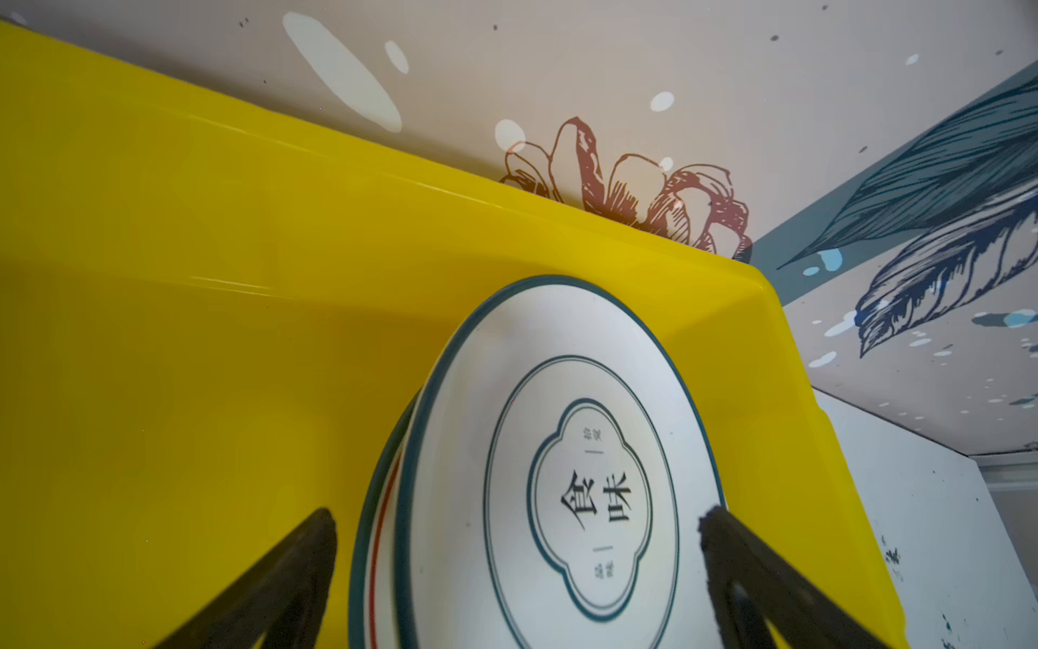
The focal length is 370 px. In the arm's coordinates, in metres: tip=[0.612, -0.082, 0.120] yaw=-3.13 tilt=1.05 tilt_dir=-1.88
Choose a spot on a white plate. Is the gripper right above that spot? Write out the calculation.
White plate: pixel (561, 450)
Spot straight below the gripper: (472, 529)
Offset right in the image: about 0.038 m
Offset up in the image: about 0.026 m
Image right, in the arm's axes = (cos(yaw), sin(yaw)) = (cos(-3.13), sin(-3.13)) = (-1.000, -0.012)
Image up, in the arm's axes = (-sin(yaw), cos(yaw)) = (0.012, -1.000)
Move = offset right * image right + offset up * image up = 0.038 * (-1.000, -0.012) + 0.026 * (0.012, -1.000) = (-0.038, -0.026) m
Target = tip + move = (0.612, -0.082) + (-0.038, -0.026) = (0.574, -0.108) m
Length of the move = sqrt((-0.038)^2 + (-0.026)^2) = 0.046 m
Lined up (within 0.02 m)? 0.046 >= 0.02, so no
